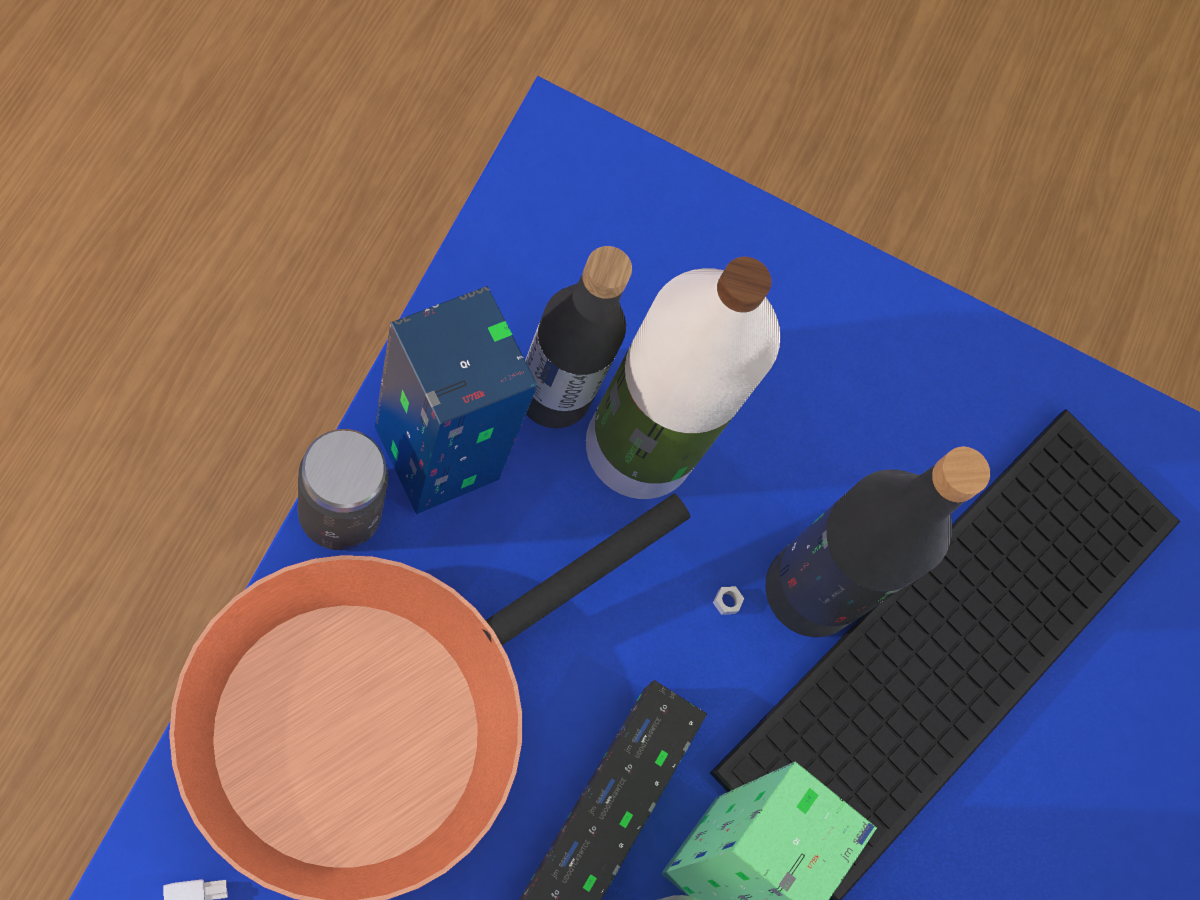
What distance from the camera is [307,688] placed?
3.702 ft

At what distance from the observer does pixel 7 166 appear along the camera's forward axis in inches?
77.10

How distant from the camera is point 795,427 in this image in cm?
127.0

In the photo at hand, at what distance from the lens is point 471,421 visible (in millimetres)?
1027

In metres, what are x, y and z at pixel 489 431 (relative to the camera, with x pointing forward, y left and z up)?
(1.069, 0.075, 0.013)

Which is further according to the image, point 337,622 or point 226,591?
point 226,591

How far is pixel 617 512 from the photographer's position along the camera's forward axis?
1.219 m

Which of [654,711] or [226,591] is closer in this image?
[654,711]

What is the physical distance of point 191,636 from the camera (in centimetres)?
181.5

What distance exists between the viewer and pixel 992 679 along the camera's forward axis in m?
1.216

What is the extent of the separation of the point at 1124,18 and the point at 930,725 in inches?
60.68

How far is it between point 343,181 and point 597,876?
1.189 metres

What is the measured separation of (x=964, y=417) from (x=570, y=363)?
0.377 m

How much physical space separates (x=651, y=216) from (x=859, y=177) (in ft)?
3.110

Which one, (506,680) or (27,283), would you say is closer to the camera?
(506,680)

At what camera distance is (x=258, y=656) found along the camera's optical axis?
1.129m

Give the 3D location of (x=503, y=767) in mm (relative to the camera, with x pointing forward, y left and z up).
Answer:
(1105, 68, -222)

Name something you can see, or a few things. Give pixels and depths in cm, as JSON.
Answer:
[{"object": "bottle", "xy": [578, 340], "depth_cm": 108.7}, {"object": "box", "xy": [771, 842], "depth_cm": 95.9}]
